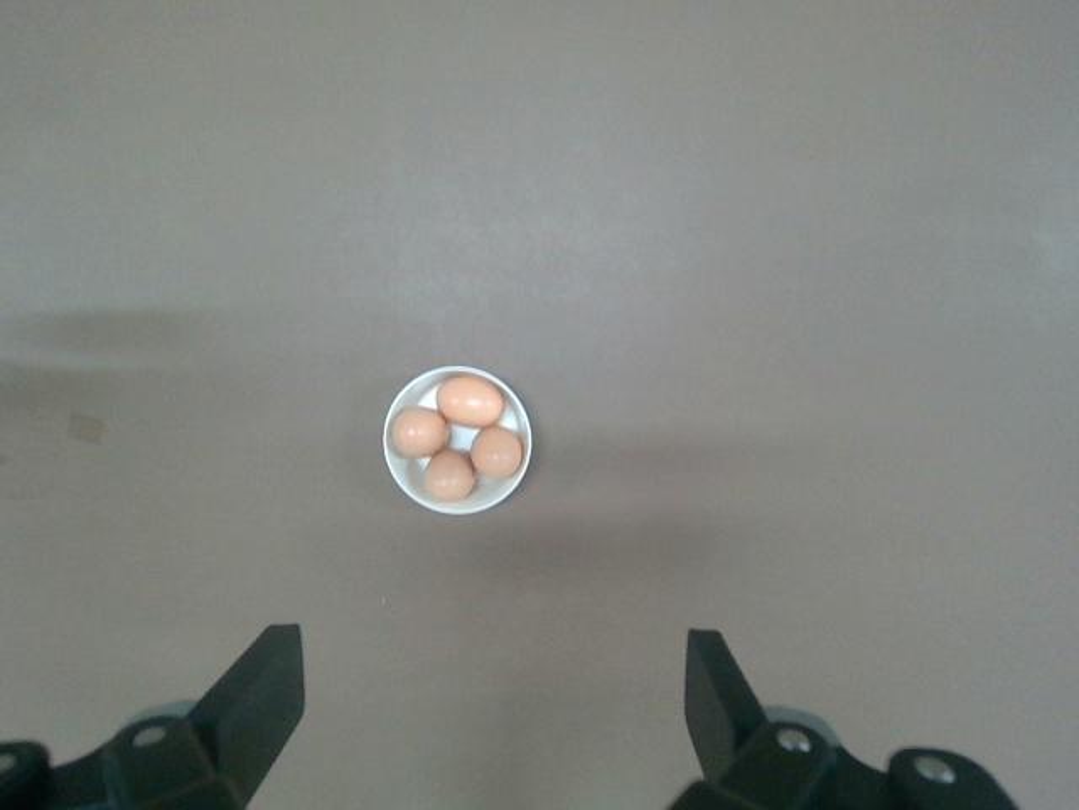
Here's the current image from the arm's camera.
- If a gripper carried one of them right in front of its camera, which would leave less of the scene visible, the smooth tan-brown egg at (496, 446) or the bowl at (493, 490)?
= the bowl
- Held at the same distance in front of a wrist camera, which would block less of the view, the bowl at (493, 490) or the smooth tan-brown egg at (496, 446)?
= the smooth tan-brown egg
